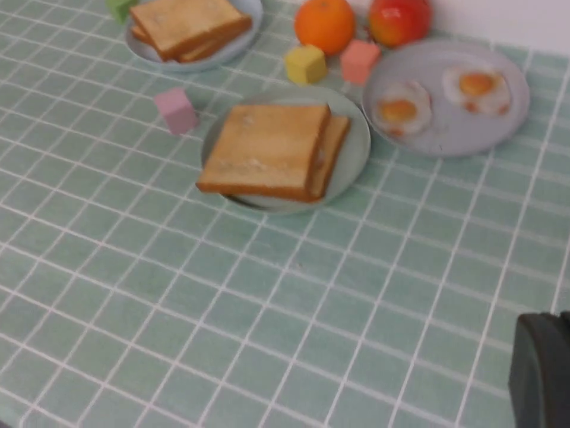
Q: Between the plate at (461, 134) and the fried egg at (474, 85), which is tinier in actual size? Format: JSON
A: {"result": "fried egg"}
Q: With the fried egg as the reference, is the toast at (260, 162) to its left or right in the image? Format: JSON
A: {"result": "left"}
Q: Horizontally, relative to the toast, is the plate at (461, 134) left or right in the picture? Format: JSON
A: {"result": "right"}
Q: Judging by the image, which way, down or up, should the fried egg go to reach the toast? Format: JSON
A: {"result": "down"}
